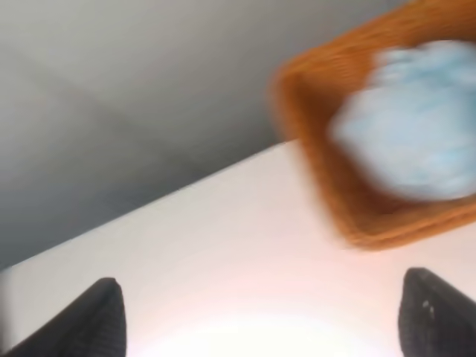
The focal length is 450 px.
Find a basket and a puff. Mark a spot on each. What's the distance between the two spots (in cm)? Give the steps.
Basket: at (320, 178), depth ≈ 41.9 cm
Puff: at (416, 119), depth ≈ 39.6 cm
Offset in the image plane ≈ 9.4 cm
Depth offset = 41.9 - 39.6 = 2.3 cm
Total distance = √(offset in the image plane² + depth offset²) = √(9.4² + 2.3²) = 9.7 cm
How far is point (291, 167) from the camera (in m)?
0.507
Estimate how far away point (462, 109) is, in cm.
37.9
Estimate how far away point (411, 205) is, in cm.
43.5
